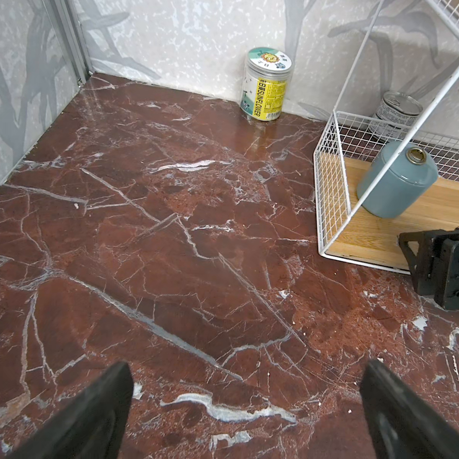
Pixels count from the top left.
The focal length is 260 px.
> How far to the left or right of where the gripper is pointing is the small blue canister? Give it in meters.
0.207 m right
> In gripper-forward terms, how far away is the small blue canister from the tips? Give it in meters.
0.251 m
